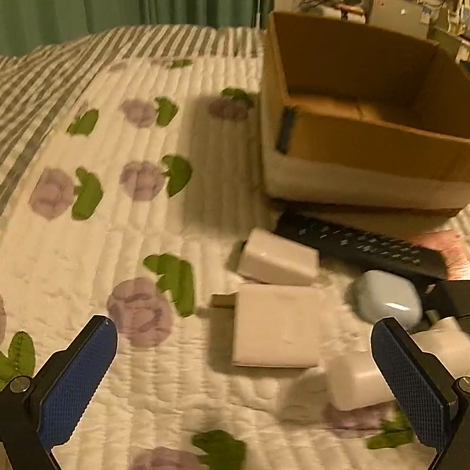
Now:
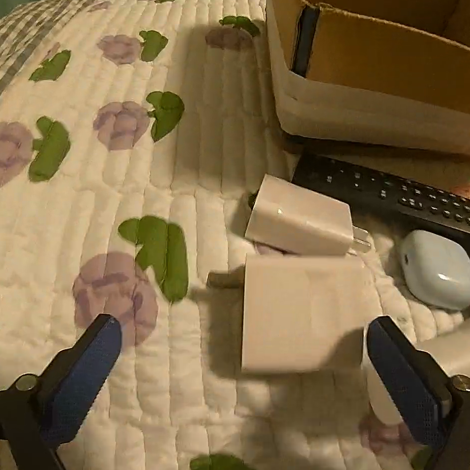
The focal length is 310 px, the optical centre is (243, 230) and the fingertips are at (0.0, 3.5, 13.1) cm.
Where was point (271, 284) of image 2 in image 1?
[256, 304]
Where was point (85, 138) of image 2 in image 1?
[114, 189]
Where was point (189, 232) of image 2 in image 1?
[195, 267]
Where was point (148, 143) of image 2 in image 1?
[164, 198]
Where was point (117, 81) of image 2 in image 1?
[137, 142]
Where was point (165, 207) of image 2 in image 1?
[178, 248]
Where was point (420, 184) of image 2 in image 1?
[376, 235]
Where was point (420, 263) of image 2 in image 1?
[370, 294]
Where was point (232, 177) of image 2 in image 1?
[228, 228]
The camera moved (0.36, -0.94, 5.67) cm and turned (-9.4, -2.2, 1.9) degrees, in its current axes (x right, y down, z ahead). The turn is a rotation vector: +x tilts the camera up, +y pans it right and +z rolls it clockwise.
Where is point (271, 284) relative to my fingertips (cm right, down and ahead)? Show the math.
Same point in image 1: (256, 304)
Lens distortion: small
Corrected for the turn = (256, 304) rotated by (9.4, 2.2, -1.9) degrees = (269, 251)
Shift in y = 251 - 284 = -33 px
Pixels from centre = 251 - 230 = 21 px
Depth = (focal length × move down - pixels from centre × move ahead) / shift = (310 × (-0.94) - 21 × 5.67) / (-33) = (-291.4 - 119.07) / (-33) = -410.47 / (-33) = 12.4 cm
Right of the camera = (x - centre x) × depth / focal length = (271 - 243) × 12.4 / 310 = 1.1 cm
Down from the camera = (y - centre y) × depth / focal length = (284 - 230) × 12.4 / 310 = 2.2 cm
From the fingertips = (right, down, depth) - fingertips = (1.1, 2.2, 12.4) - (0.0, 3.5, 13.1) = (1.1, -1.3, -0.7) cm
Would closing now pinch that exact spot? maybe
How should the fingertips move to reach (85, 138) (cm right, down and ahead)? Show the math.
Same point in image 1: (114, 189)
Lens distortion: too large to triangulate
Depth by eye ≈ 17.5 cm
Right of the camera ≈ -10.2 cm
Down from the camera ≈ -6.0 cm
From the fingertips = (right, down, depth) - fingertips = (-10.2, -6.0, 17.5) - (0.0, 3.5, 13.1) = (-10.2, -9.5, 4.4) cm
Would closing now pinch that exact spot? no
